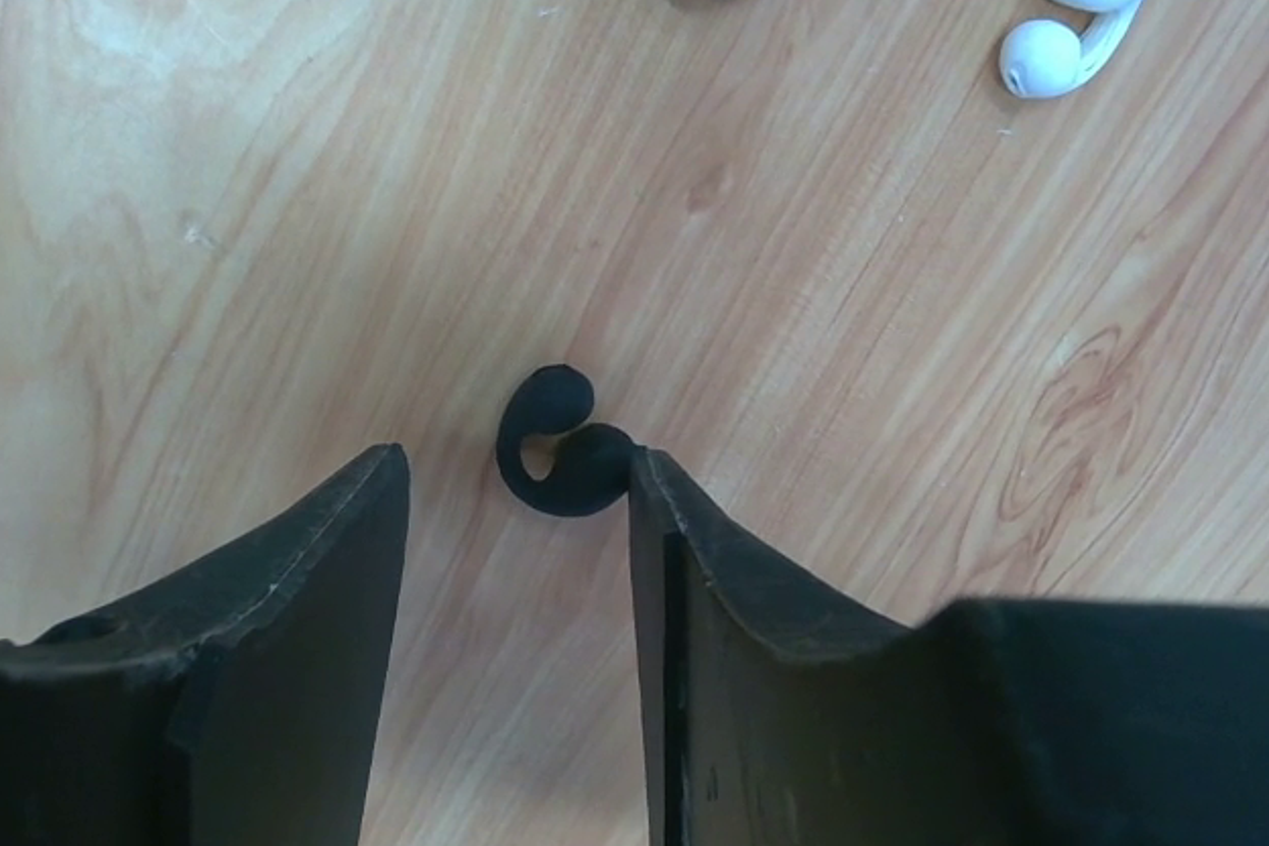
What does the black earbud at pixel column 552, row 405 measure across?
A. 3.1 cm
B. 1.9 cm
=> B
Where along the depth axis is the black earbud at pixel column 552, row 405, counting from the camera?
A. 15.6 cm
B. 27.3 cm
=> A
